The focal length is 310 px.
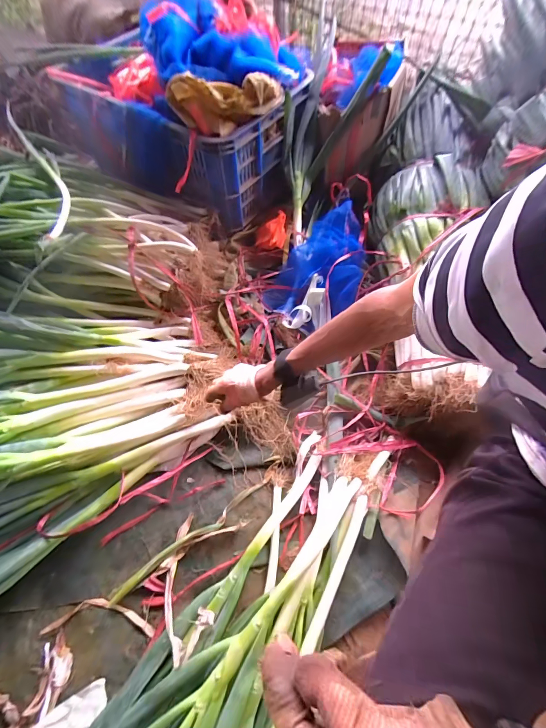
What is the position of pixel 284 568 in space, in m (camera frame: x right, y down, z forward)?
(0.022, 0.375, 0.569)

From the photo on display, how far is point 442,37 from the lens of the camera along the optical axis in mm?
1039

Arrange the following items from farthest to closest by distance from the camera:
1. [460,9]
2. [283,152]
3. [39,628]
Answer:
[460,9]
[283,152]
[39,628]

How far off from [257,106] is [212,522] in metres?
0.84

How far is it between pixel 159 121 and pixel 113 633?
1.00 metres

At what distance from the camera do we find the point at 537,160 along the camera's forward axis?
590 mm

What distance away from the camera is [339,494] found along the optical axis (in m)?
0.59

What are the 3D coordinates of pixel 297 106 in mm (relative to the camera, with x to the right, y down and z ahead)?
(59, -634, 764)

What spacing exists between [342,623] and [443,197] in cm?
86.0

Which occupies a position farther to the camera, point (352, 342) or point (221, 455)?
point (221, 455)

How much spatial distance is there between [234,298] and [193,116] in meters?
0.38

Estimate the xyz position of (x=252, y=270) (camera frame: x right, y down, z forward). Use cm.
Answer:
(-5.6, -25.1, 83.1)

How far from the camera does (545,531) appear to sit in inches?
10.36

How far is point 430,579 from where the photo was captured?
0.26 meters

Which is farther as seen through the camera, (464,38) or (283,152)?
(464,38)

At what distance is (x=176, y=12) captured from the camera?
0.64 metres

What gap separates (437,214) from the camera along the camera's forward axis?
68.8 cm

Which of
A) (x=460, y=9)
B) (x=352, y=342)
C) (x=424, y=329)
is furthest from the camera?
(x=460, y=9)

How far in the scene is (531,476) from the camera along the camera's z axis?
0.30 metres

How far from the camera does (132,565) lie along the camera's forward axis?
575 millimetres

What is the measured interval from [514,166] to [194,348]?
0.76 meters

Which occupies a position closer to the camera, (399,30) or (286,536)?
(286,536)

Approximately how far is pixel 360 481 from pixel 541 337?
47.5cm
